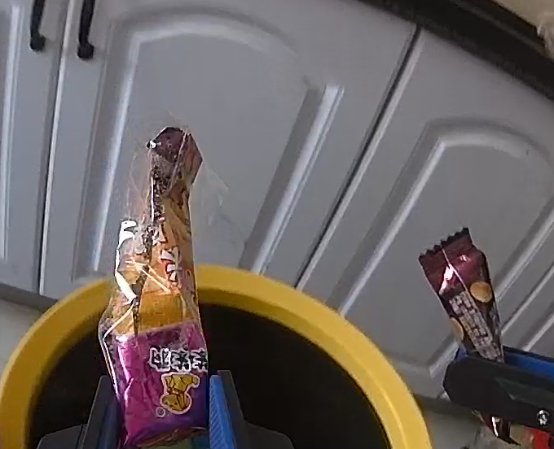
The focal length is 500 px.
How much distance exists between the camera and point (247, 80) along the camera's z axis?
577 millimetres

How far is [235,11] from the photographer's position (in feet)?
1.733

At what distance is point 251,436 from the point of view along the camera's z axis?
95 mm

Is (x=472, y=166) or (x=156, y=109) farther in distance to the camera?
(x=472, y=166)

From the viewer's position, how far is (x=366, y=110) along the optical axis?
0.602 metres

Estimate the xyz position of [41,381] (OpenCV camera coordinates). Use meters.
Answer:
(-0.130, 0.088, 0.250)

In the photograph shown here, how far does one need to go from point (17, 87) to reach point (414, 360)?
78.2 cm

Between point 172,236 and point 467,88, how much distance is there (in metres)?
0.556

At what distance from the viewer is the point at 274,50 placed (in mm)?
556

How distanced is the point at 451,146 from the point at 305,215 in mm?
222

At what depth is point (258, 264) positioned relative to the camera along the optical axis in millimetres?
740

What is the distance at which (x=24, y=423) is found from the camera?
220 millimetres

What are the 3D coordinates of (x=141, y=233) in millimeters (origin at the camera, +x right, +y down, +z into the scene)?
(-34, 2, 124)

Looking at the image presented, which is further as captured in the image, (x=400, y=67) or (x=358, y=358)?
(x=400, y=67)

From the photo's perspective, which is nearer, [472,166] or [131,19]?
[131,19]

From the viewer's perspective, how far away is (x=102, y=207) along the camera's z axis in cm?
67.6

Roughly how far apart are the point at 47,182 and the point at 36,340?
1.486 ft
